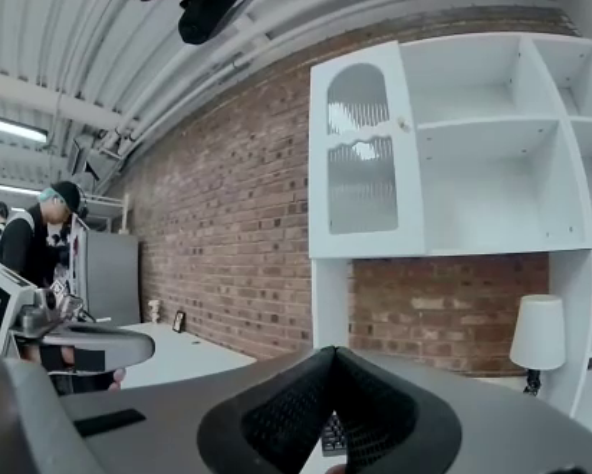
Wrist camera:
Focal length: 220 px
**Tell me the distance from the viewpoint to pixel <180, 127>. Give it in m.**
roughly 1.860 m

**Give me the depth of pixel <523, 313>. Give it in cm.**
roughly 35.0 cm

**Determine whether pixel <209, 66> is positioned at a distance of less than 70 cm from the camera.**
no

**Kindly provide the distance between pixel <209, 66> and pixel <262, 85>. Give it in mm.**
roughly 404 mm

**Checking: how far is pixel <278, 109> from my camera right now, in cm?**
roughly 116.6 cm

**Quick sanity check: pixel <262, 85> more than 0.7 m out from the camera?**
yes

